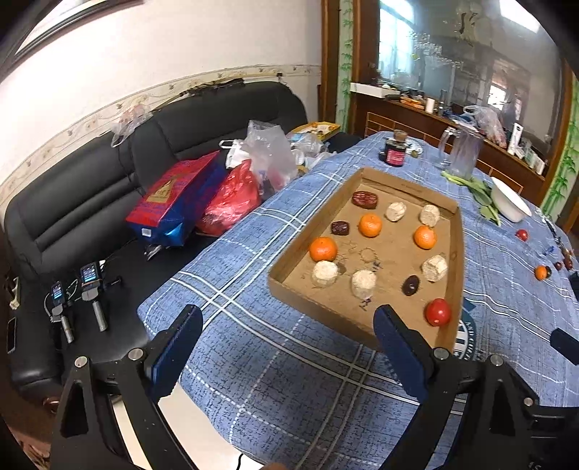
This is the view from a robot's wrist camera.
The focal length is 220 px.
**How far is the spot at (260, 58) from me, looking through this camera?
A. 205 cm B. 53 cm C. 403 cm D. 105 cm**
D

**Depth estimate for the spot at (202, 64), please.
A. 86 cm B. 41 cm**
A

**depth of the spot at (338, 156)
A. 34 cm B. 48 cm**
B

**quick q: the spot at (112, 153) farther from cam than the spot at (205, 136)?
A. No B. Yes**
A

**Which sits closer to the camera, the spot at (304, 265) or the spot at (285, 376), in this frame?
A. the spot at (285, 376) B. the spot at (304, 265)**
A

